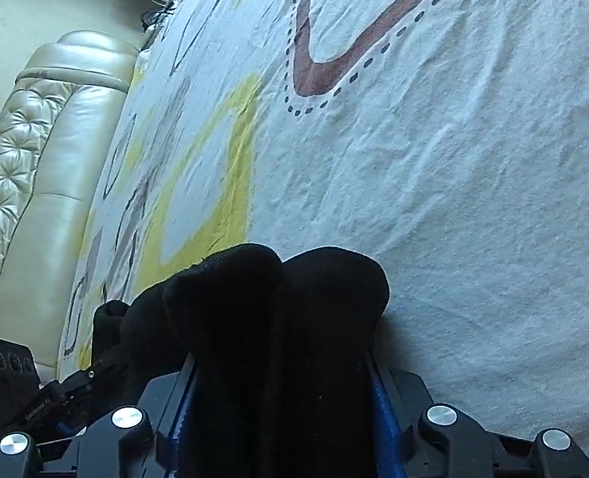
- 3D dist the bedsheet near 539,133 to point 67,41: 217.6 centimetres.
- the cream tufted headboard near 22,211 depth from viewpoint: 120.3 centimetres.
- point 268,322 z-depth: 10.7 centimetres.
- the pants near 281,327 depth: 10.6 centimetres.
